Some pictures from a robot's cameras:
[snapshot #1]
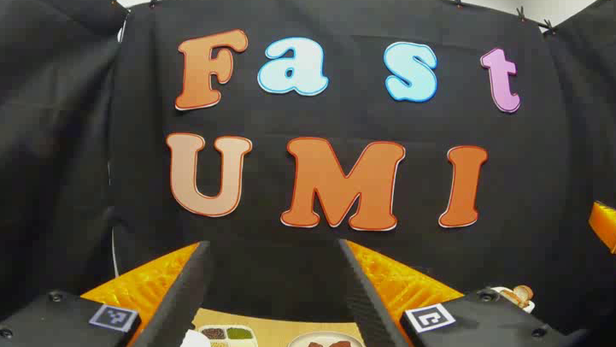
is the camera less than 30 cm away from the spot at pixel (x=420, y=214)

Nope.

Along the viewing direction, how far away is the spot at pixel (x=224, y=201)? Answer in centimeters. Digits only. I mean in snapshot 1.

84.2

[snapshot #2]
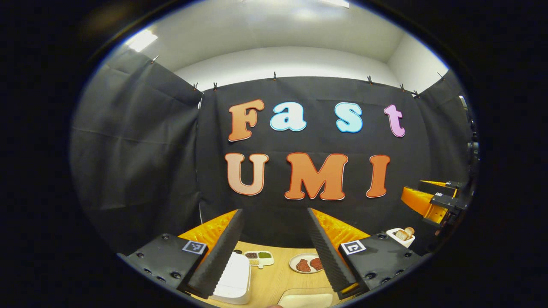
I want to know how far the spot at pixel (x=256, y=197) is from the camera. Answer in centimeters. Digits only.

81.3

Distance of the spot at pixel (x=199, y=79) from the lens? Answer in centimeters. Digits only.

140.0

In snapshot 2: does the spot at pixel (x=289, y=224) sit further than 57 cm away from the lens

Yep.

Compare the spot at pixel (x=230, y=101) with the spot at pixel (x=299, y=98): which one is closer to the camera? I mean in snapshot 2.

spot at pixel (x=299, y=98)

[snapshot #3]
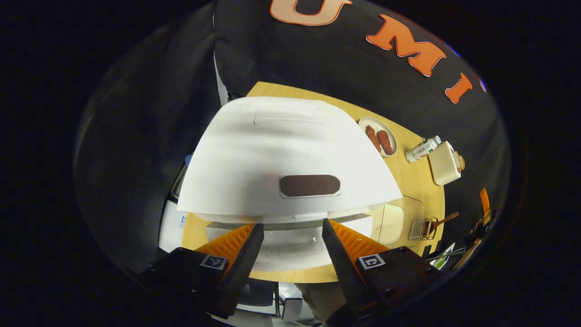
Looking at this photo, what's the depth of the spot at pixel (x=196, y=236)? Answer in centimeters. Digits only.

28.2

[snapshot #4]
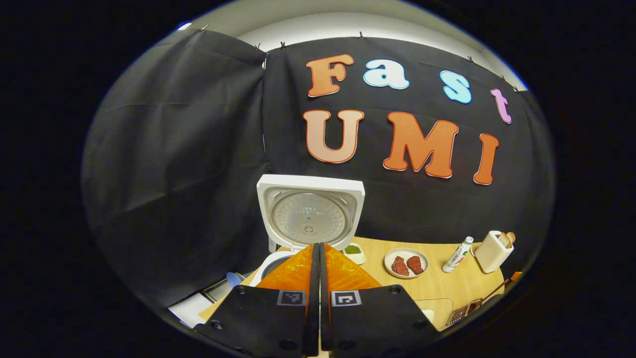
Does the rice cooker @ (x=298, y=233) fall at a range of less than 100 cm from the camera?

Yep.

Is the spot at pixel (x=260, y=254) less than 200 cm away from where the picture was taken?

Yep.

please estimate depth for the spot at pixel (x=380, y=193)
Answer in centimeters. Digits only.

71.1

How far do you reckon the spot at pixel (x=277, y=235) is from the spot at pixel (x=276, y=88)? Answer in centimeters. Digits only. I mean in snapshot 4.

98.1

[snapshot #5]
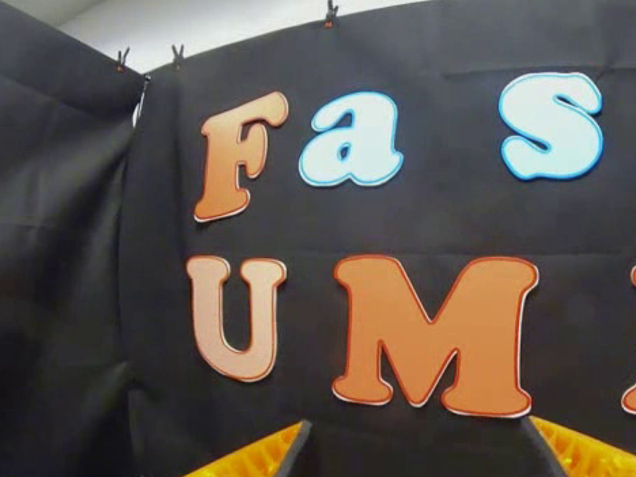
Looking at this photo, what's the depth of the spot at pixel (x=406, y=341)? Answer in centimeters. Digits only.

71.4

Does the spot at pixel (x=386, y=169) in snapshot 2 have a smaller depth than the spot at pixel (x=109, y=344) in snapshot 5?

Yep.

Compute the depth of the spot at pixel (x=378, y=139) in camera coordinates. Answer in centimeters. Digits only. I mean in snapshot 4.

66.0

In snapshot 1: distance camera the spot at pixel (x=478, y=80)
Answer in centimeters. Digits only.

76.2

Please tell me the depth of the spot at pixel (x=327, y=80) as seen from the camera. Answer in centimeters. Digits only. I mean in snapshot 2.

81.2

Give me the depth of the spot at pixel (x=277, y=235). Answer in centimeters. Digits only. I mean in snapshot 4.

42.3

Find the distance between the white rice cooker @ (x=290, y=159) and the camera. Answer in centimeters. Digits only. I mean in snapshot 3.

15.9

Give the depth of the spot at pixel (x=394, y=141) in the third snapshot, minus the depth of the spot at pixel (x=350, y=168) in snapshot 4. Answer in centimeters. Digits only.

-26.5

